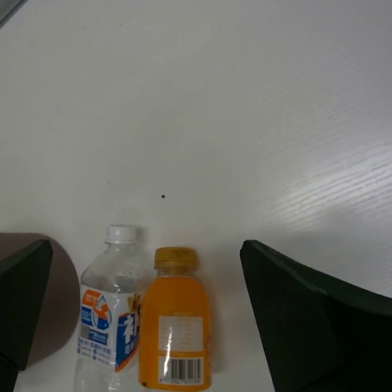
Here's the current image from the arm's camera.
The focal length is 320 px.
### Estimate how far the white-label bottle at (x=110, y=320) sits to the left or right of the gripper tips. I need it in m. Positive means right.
-0.03

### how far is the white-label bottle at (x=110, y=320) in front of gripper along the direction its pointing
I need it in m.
0.03

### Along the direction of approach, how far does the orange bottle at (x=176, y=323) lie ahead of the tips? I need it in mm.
14

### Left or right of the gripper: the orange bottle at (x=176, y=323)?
right

